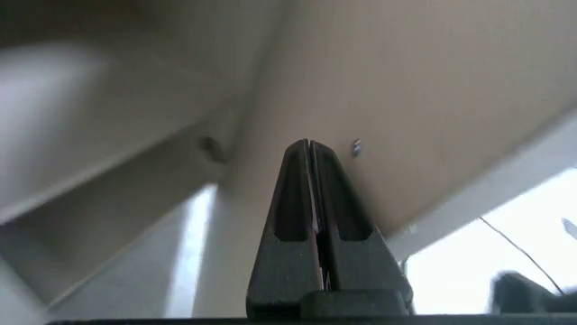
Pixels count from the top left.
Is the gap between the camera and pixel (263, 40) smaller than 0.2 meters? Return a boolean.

False

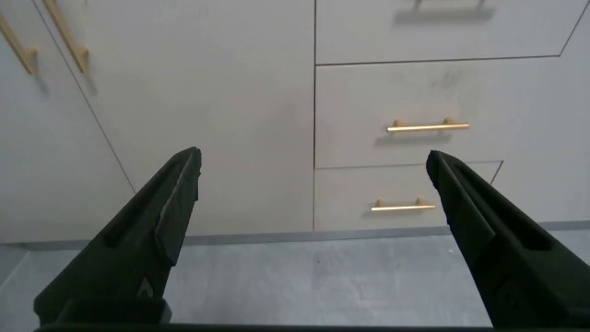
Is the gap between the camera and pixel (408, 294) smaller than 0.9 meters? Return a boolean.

True

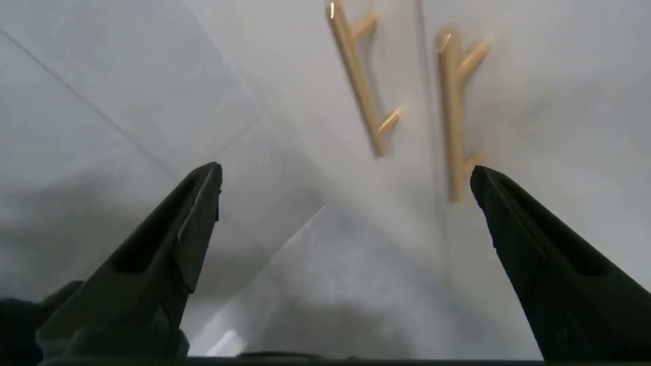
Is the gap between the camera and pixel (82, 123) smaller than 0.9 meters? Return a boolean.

True

